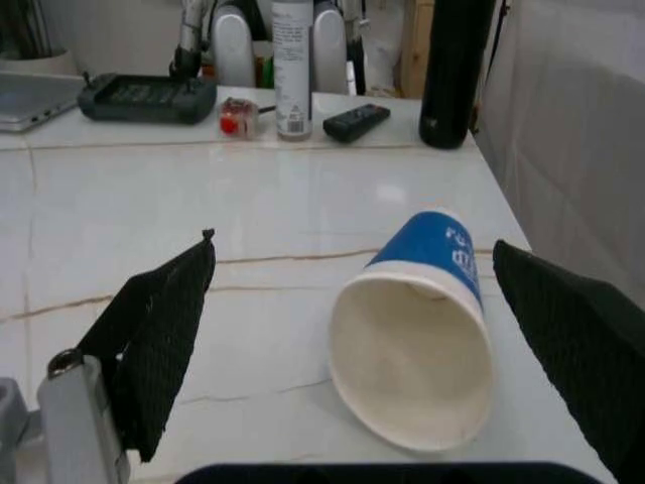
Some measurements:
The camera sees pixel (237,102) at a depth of 494 millimeters.
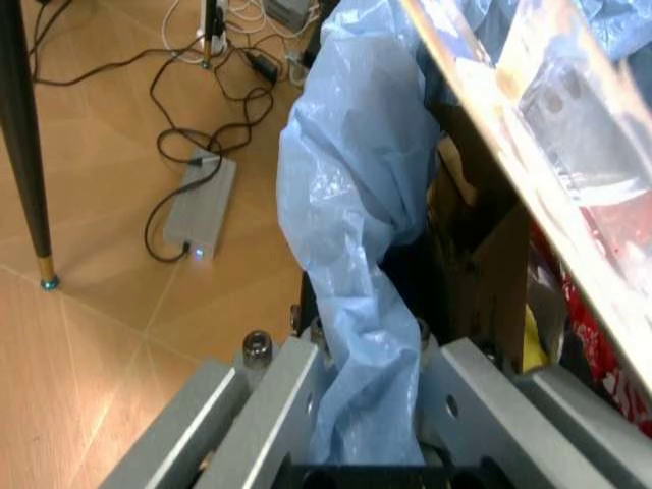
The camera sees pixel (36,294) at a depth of 737 millimeters.
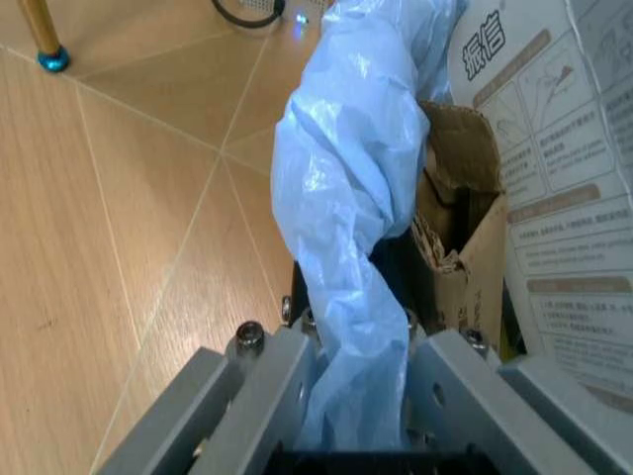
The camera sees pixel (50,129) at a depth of 379 millimeters.
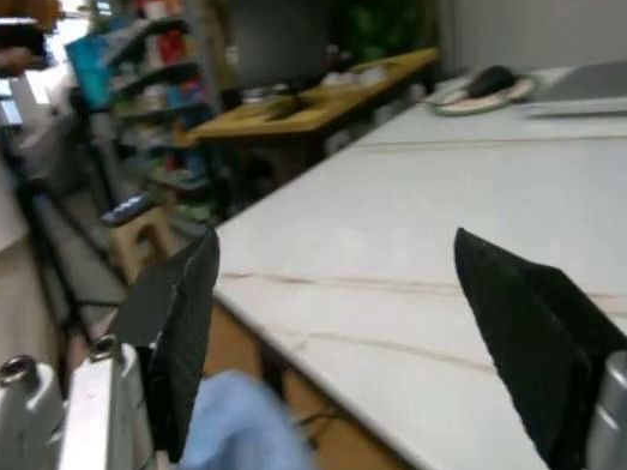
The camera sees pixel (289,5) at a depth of 1341 millimeters.
